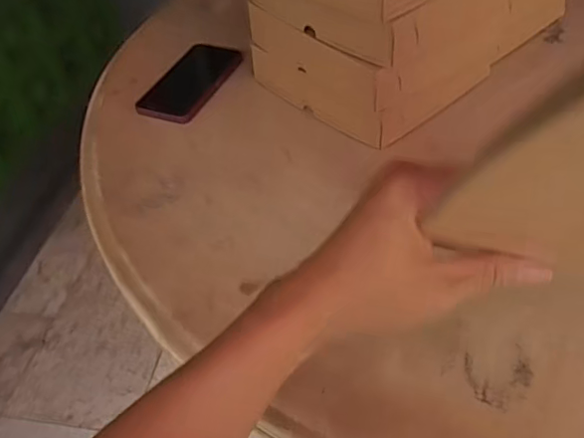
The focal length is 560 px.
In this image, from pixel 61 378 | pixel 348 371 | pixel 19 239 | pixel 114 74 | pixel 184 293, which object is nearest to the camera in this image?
pixel 348 371

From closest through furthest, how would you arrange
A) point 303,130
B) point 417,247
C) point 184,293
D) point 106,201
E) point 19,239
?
point 417,247 → point 184,293 → point 106,201 → point 303,130 → point 19,239

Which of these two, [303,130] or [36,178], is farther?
[36,178]

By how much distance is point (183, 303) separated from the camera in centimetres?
53.5

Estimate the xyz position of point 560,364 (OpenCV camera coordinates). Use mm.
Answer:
(226, 123, 455)

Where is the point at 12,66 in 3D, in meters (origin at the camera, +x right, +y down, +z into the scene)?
(-0.870, -0.478, 1.813)

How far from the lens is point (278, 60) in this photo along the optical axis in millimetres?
705

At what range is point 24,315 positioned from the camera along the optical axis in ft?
4.832

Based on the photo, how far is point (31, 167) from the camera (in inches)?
76.07

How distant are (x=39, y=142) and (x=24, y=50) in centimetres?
30.6

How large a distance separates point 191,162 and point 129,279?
175 millimetres

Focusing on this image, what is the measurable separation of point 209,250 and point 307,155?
17.8 cm

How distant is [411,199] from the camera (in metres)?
0.270

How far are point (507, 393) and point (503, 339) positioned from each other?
47 mm

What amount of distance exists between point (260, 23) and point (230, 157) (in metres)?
0.176

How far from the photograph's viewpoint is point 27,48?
187.7cm

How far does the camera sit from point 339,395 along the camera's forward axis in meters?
0.448

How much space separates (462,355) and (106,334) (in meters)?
1.143

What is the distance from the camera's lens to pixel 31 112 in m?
1.936

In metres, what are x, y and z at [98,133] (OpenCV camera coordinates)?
(-0.233, -0.103, 0.697)

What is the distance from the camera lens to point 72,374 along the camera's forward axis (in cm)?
136.9

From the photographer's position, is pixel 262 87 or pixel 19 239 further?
pixel 19 239

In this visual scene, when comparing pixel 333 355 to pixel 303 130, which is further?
pixel 303 130
